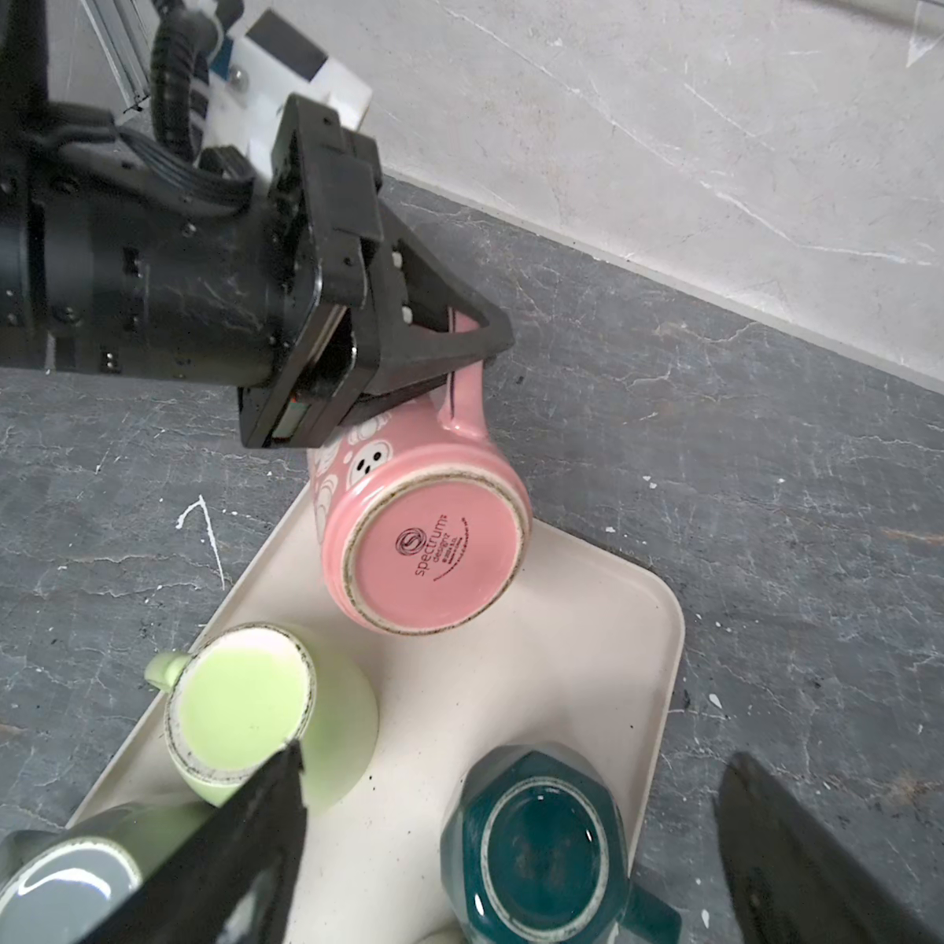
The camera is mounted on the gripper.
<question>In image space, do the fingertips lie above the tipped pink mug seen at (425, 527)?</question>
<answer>no</answer>
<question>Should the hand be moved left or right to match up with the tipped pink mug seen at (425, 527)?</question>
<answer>left</answer>
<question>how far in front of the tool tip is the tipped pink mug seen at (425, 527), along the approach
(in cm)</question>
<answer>10.1</answer>
